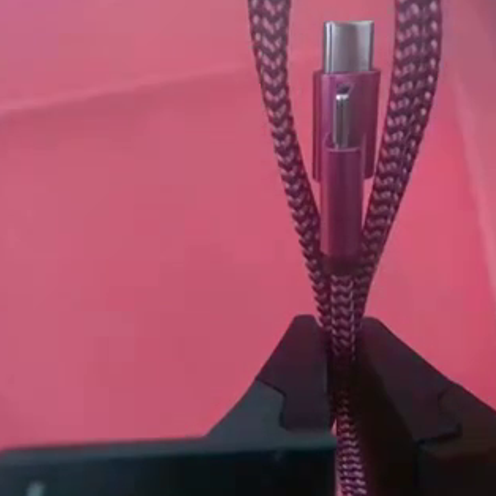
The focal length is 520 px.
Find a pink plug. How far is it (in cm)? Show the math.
Position in the image: (346, 82)
Endpoints: (343, 272), (347, 23)
Size in the image = √((347 − 343)² + (272 − 23)²) = 249 px
Physical size ≈ 3.9 cm
Distance from the camera = focal length × physical size / size in the image = 520 × 3.9 / 249 = 8.1 cm
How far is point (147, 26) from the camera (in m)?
0.19
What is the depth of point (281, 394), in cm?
7.2
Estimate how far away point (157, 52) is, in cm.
18.8
